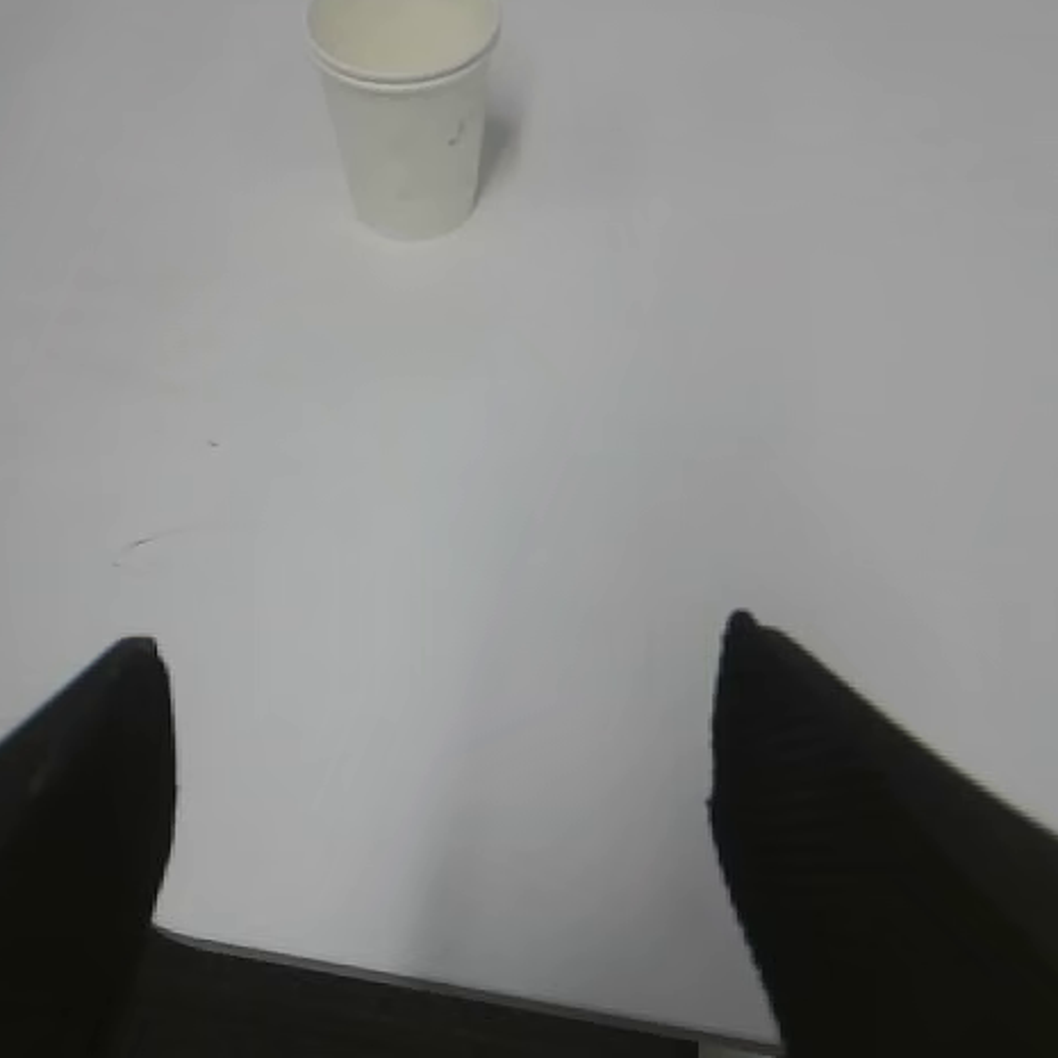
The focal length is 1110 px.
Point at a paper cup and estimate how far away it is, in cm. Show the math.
Pixel: (406, 35)
Edge pixels: (328, 102), (485, 102)
Size in the image = 485 - 328 = 157 px
Actual size ≈ 5.9 cm
Depth = focal length · actual size / size in the image = 1110 · 5.9 / 157 = 41.7 cm
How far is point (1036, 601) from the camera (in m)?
0.371
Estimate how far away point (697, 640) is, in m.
0.365
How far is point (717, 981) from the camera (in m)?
0.308
